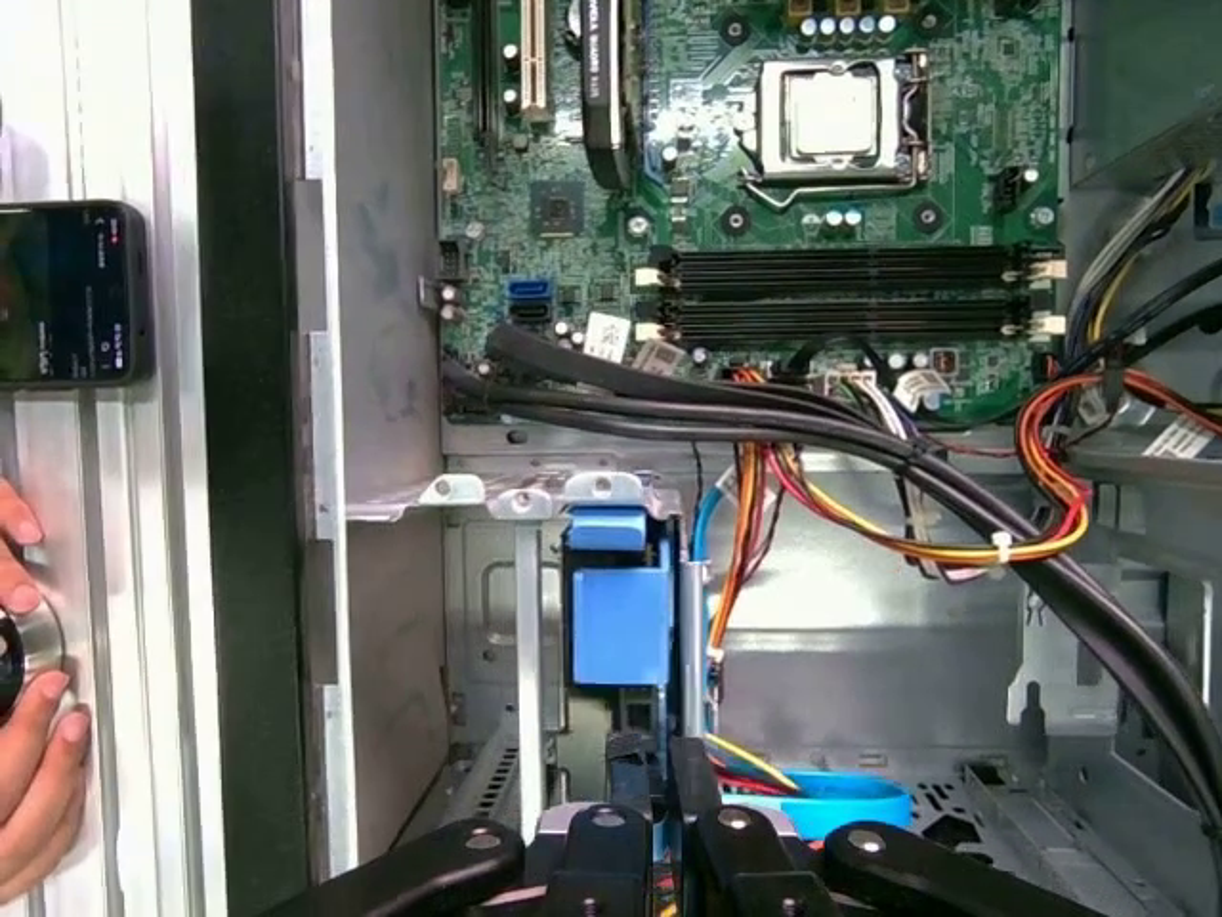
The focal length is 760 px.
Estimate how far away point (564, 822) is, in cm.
11.3
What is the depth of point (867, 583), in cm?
32.3
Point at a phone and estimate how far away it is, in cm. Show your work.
Location: (69, 298)
Opposite edges: (70, 202), (78, 385)
Size in pixels = sqrt((78 - 70)^2 + (385 - 202)^2) = 183 px
Physical size: about 7.9 cm
Distance = focal length * physical size / size in pixels = 760 * 7.9 / 183 = 32.8 cm
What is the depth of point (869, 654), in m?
0.324
